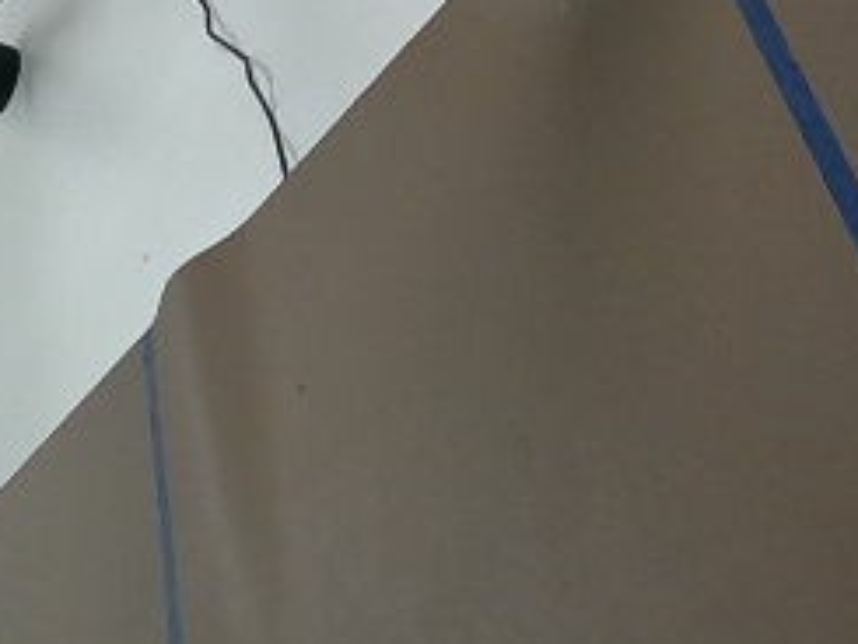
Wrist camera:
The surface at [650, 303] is 0 centimeters above the table.
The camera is 39 centimeters above the table.
